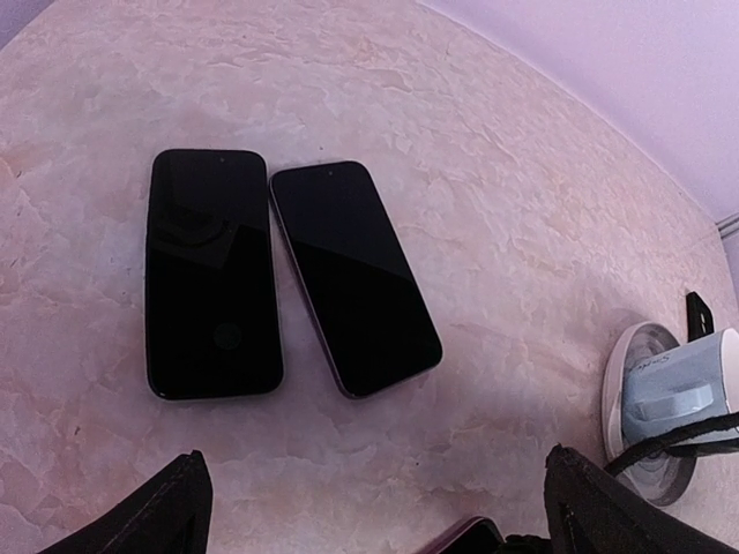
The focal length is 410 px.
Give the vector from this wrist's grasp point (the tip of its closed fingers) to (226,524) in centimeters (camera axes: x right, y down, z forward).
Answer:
(-7.3, 7.3, 7.6)

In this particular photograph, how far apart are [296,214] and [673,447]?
40.1cm

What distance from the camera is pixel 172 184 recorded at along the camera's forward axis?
0.215 m

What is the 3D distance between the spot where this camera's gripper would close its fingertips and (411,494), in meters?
0.143

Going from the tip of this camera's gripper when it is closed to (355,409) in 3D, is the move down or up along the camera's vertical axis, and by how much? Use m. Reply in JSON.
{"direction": "down", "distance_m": 0.023}

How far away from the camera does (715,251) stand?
1.936 feet

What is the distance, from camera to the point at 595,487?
0.068 meters

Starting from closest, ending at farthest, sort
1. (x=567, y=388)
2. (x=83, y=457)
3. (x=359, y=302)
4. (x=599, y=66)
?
(x=83, y=457)
(x=359, y=302)
(x=567, y=388)
(x=599, y=66)

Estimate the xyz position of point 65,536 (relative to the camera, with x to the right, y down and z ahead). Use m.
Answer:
(-0.151, 0.127, 0.132)

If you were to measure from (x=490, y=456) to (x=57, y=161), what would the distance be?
1.108 ft

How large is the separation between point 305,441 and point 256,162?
0.168m

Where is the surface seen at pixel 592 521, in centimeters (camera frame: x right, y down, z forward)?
(4.8, 5.2, 6.7)

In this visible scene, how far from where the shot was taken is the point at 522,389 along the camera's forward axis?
10.77 inches

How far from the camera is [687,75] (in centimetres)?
43.6

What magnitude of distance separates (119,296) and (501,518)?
0.887 feet

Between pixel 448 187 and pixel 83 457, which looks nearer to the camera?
pixel 83 457

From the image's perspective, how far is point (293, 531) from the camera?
0.182m

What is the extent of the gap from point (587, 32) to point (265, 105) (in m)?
0.467

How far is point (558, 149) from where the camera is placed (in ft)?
1.373

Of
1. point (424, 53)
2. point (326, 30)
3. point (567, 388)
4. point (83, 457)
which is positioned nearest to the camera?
point (83, 457)

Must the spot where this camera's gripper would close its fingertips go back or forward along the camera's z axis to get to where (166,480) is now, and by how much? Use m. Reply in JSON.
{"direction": "back", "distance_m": 0.018}

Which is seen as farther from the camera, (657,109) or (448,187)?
(657,109)

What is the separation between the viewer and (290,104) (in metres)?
0.283

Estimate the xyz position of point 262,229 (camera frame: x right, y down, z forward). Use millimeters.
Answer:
(-62, -28, 229)

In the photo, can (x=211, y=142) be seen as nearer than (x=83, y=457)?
No

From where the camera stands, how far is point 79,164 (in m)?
0.201

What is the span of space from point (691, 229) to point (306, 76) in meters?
0.663
